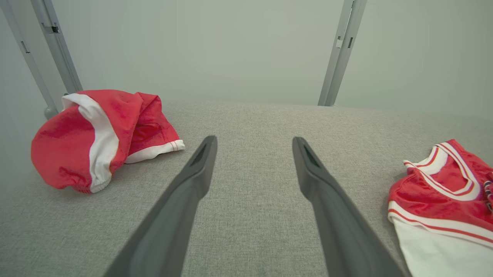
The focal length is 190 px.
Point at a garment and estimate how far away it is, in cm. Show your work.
Position in the image: (112, 130)
Edges: (77, 92), (116, 169)
Apparent size = √((116 - 77)² + (169 - 92)²) = 86 px
Physical size ≈ 9.9 cm
Distance from the camera = focal length × physical size / apparent size = 190 × 9.9 / 86 = 21.9 cm
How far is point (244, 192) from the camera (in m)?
0.225
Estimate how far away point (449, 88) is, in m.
0.727
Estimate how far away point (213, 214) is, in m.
0.202
